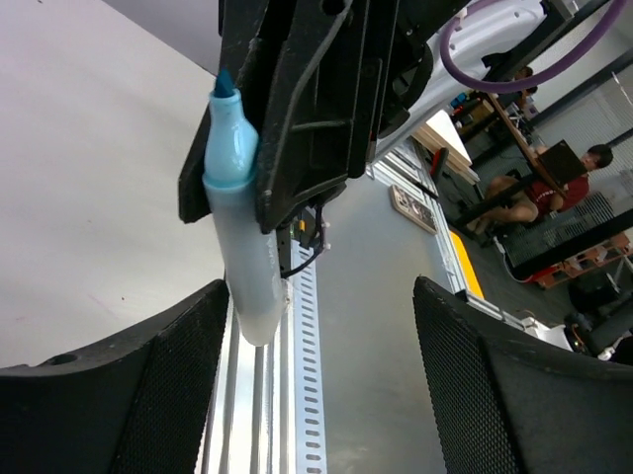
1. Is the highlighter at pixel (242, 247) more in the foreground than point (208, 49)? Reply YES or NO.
YES.
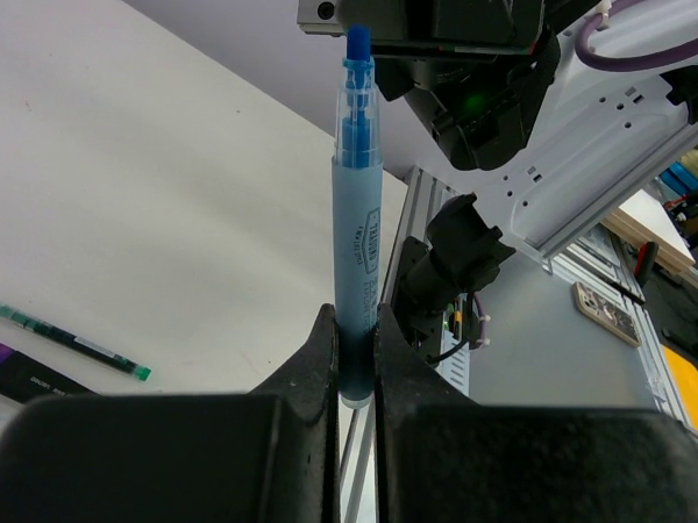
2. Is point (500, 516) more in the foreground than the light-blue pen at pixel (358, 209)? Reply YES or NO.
YES.
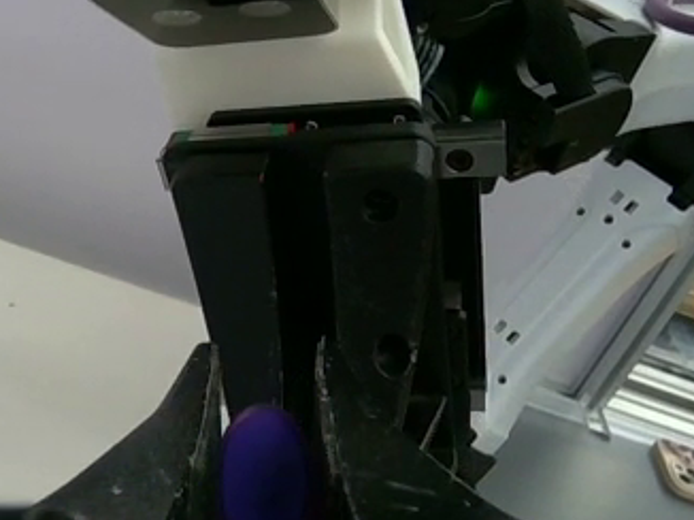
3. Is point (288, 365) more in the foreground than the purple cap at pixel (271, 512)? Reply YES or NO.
NO.
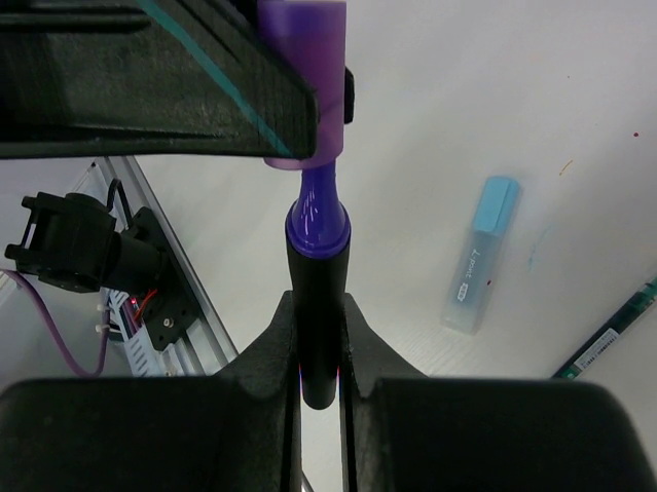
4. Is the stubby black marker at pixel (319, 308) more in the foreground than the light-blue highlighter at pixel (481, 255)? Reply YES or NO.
YES.
